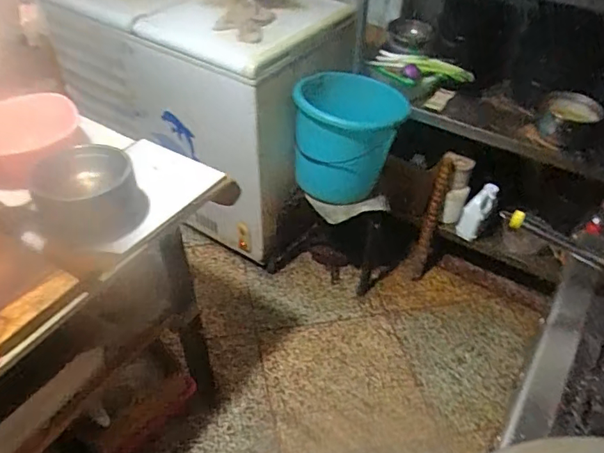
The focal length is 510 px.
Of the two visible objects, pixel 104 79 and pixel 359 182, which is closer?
pixel 359 182

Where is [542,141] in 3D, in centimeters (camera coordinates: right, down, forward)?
(75.1, -26.6, 158.6)

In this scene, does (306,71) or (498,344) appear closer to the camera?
(306,71)

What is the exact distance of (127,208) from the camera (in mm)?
1121

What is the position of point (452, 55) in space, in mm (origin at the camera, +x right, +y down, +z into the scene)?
(483, -551, 1635)

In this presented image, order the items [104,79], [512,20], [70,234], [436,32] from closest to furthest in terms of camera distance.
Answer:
[70,234] → [512,20] → [436,32] → [104,79]

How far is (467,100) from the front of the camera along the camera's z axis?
172.8 centimetres

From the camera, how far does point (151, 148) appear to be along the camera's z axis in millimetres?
1238

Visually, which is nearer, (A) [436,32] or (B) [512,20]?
(B) [512,20]

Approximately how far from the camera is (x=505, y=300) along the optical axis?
1860 mm

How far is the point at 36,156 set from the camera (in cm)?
110.9

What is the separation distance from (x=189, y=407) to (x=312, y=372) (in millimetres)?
391

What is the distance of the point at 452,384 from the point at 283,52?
1.136m

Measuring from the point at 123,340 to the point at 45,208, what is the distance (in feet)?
1.203

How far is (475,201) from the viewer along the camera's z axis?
5.735ft

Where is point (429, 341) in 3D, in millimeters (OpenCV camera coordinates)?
(428, 389, 1713)

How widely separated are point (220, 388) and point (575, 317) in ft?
3.448

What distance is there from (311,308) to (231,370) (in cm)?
36.7

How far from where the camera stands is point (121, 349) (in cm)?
125.8

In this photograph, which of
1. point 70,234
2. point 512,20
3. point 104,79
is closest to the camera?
point 70,234

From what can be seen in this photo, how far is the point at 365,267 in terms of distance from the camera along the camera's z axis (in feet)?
6.402

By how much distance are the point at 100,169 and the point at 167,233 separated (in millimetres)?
194

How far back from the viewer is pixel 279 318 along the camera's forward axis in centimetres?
179.2
